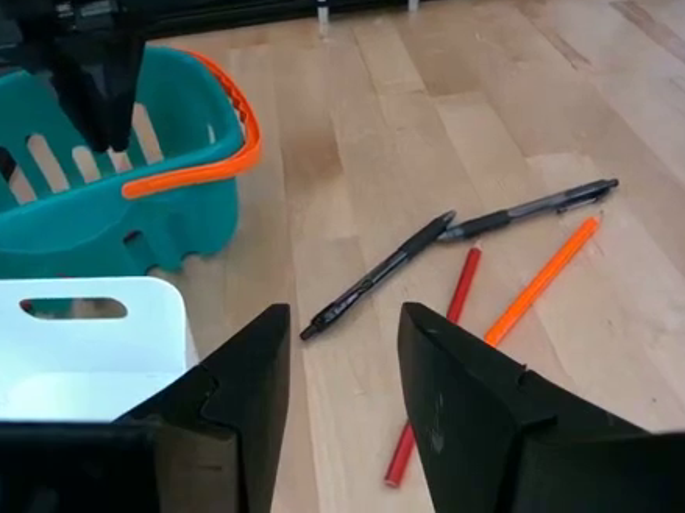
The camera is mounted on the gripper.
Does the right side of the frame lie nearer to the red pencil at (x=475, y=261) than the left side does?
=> yes
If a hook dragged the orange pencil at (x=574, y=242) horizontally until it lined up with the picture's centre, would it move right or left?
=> left
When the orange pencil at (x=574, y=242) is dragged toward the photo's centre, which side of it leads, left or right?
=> left
